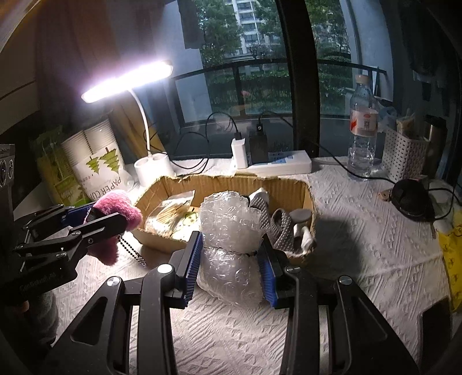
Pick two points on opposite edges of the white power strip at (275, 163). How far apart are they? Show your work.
Physical size ≈ 18.7 cm
Endpoints: (229, 167), (311, 161)
Apparent size = √((311 - 229)² + (167 - 161)²) = 82 px
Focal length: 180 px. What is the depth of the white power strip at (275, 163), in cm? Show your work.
Distance = focal length · physical size / apparent size = 180 · 18.7 / 82 = 41.0 cm
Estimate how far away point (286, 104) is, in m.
0.468
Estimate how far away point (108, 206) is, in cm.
13.4
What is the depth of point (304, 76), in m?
0.358
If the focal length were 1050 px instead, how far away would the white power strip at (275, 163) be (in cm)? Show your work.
Distance = focal length · physical size / apparent size = 1050 · 18.7 / 82 = 239.5 cm
